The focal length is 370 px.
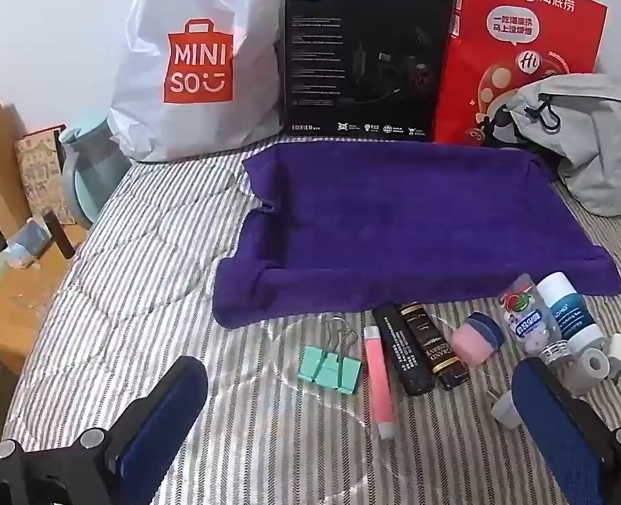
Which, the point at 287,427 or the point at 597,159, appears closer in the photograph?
the point at 287,427

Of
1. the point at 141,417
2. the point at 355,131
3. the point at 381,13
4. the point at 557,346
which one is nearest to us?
the point at 141,417

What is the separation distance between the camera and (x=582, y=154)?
0.344 meters

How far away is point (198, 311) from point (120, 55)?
0.355m

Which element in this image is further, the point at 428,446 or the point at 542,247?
the point at 542,247

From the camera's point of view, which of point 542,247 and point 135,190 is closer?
point 542,247

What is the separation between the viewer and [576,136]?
339mm

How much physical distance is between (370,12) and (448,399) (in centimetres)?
42.6

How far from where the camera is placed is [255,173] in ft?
1.282

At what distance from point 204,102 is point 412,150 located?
0.260 meters

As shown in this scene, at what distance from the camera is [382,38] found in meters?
0.394

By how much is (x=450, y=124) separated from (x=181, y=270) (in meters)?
0.390

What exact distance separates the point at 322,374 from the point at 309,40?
0.387m

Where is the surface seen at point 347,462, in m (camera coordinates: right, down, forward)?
(0.020, 0.137, 0.209)

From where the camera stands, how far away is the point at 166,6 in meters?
0.333

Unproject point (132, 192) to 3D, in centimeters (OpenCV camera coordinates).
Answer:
(-23.7, -7.8, 43.7)

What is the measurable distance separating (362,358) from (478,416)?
3.87 inches

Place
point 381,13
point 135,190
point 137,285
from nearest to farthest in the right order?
point 137,285 < point 381,13 < point 135,190

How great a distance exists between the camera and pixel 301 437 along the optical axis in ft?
0.731

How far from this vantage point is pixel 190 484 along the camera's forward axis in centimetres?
19.9

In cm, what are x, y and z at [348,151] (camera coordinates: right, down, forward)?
(4.3, -12.1, 42.0)

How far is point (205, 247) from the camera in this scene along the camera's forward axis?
359mm

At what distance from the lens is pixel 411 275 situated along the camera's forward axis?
27.5 centimetres
